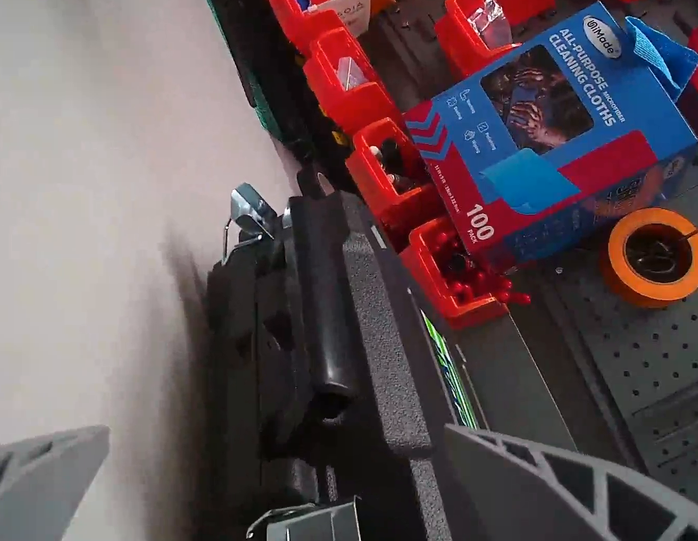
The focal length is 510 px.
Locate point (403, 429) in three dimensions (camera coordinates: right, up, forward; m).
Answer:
(0.021, -0.058, 0.186)

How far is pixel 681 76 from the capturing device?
0.52 m

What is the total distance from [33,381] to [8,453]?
0.12 metres

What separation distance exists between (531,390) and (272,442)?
0.51 metres

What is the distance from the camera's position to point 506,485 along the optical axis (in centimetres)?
8.9

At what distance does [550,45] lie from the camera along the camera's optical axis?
0.53 metres

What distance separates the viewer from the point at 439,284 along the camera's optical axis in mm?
533

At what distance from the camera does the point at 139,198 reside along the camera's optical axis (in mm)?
306

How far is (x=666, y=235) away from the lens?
604 mm

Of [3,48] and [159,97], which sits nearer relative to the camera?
[3,48]

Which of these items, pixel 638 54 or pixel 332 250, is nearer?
pixel 332 250

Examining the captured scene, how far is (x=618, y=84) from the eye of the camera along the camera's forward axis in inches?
19.38

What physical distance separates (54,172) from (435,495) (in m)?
0.23

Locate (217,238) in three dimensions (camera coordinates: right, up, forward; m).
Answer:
(-0.098, 0.026, 0.377)

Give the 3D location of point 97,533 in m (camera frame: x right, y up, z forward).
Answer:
(-0.090, -0.096, 0.164)

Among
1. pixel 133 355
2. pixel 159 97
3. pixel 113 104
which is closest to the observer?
pixel 133 355

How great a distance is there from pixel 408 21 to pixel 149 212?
26.24 inches

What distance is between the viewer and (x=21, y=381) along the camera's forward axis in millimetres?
166

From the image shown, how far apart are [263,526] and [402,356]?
0.09 metres

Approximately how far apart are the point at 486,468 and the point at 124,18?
48.0 centimetres

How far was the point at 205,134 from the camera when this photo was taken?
0.46 meters

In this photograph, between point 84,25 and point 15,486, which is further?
point 84,25

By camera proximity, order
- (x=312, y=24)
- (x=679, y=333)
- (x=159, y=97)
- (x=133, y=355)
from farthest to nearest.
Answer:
(x=312, y=24)
(x=679, y=333)
(x=159, y=97)
(x=133, y=355)
